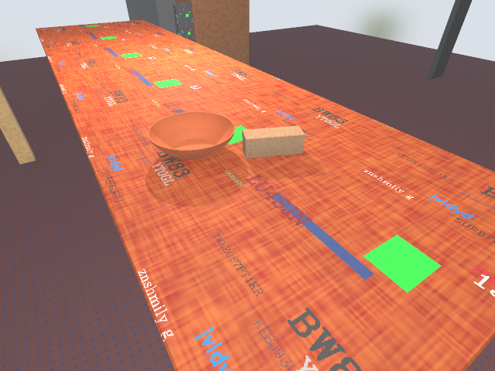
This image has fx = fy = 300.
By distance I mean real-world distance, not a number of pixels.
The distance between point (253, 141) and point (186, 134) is 129 millimeters.
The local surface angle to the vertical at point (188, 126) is 46 degrees.
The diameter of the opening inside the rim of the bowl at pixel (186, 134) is 130 millimeters.
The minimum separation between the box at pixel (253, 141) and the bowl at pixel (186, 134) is 12 millimeters.
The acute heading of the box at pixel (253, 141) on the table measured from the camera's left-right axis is 10 degrees.
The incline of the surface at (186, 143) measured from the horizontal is 1 degree.
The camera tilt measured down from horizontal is 37 degrees.
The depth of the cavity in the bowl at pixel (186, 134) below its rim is 35 millimeters.
